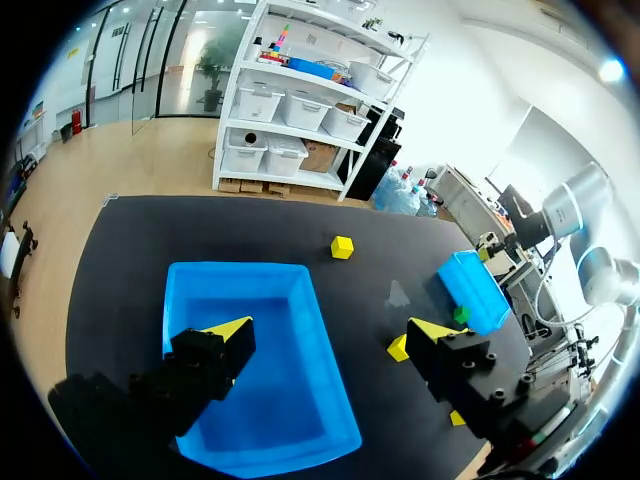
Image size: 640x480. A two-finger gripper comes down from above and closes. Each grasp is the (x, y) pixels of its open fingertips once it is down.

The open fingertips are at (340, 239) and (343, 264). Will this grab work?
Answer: Yes

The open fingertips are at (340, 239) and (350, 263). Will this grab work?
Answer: Yes

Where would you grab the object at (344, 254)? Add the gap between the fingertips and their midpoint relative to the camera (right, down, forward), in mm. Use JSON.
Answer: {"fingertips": [[326, 244], [352, 260]], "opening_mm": 58, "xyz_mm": [18, 15, 396]}

